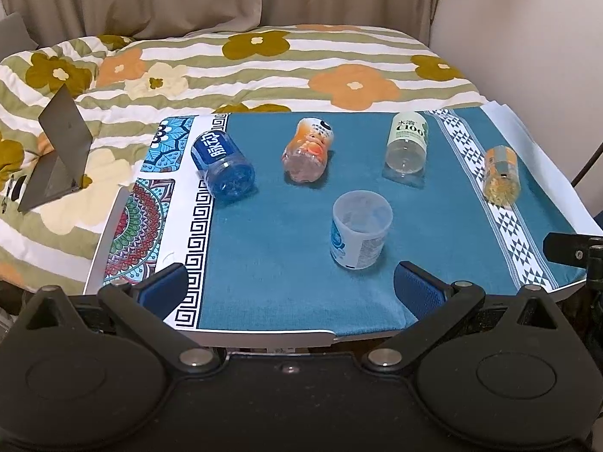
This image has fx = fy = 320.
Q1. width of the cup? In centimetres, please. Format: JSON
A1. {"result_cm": 5.8}

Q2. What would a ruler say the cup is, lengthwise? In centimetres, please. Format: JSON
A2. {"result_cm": 9.0}

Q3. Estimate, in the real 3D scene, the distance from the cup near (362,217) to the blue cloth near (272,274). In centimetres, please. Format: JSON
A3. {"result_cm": 12.3}

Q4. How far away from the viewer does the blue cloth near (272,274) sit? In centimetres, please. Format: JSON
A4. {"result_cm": 36.4}

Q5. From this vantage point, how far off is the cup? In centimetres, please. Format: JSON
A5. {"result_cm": 34.8}

